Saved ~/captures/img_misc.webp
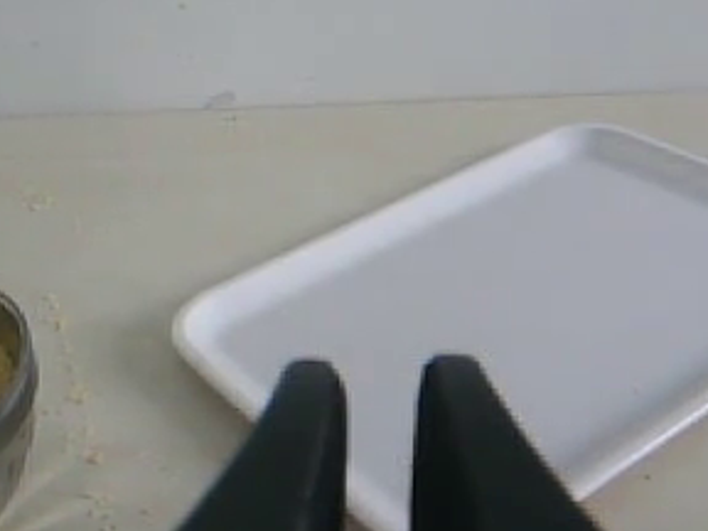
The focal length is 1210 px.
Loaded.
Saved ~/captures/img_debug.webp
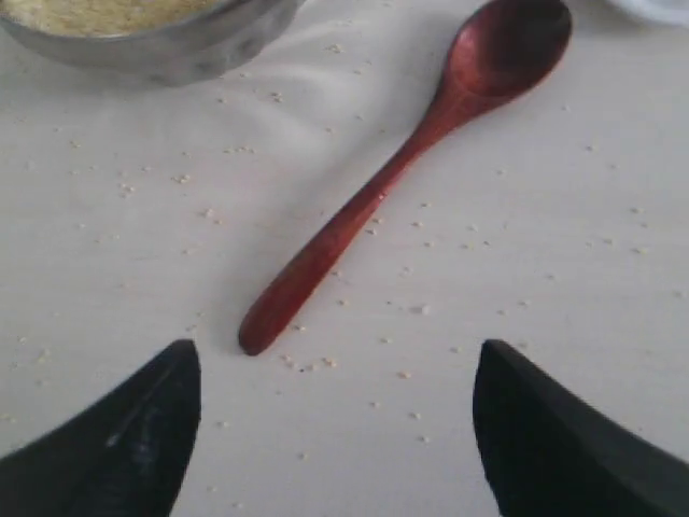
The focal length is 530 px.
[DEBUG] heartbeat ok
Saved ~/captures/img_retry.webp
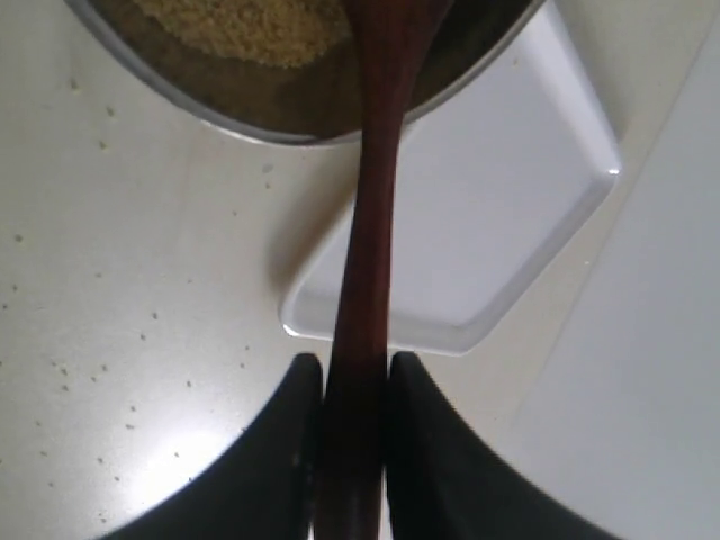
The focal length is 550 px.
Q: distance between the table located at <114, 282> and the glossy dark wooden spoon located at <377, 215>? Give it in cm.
13.3 centimetres
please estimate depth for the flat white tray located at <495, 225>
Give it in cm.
36.8 centimetres
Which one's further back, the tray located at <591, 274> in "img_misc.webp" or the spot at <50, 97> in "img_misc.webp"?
the spot at <50, 97> in "img_misc.webp"
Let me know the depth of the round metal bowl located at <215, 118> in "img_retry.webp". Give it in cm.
10.9 centimetres
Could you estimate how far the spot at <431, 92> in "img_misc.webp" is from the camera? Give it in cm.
69.5 centimetres
